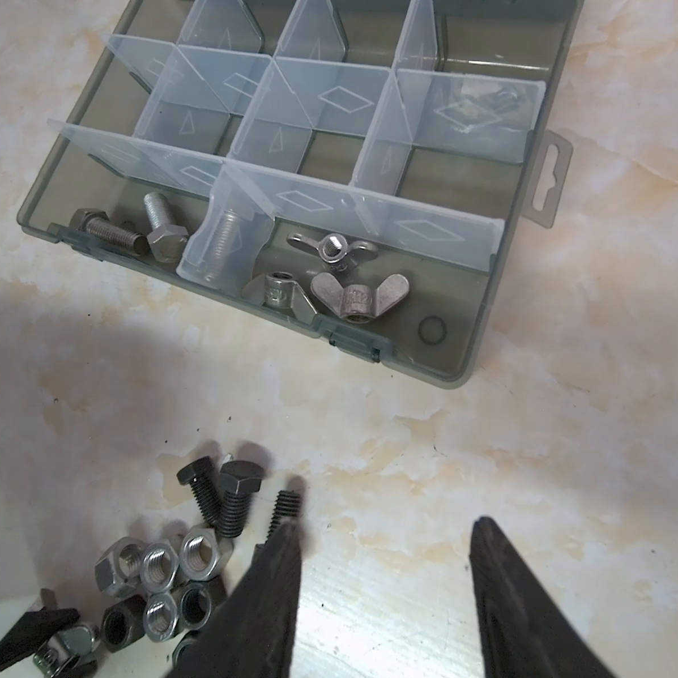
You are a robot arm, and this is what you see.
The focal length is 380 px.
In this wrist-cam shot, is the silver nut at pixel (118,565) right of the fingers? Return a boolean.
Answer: false
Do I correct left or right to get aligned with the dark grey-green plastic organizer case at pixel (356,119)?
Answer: Left, no doubt.
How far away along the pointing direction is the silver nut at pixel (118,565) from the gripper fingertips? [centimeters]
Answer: 6.8 centimeters ahead.
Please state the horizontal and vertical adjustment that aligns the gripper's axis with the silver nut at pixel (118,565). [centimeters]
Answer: In the gripper frame, pointing the fingers straight at the silver nut at pixel (118,565) calls for a shift of 14.1 centimeters left and 11.2 centimeters down.
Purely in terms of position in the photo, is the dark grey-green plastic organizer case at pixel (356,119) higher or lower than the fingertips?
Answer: The dark grey-green plastic organizer case at pixel (356,119) is higher in the photo.
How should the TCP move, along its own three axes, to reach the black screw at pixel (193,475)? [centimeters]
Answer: Move 10.2 centimeters left, 7.5 centimeters down and 9.0 centimeters forward.
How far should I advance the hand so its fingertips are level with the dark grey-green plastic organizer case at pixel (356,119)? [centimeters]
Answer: About 20.1 centimeters along the axis.
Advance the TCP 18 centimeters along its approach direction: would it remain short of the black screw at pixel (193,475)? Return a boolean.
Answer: false
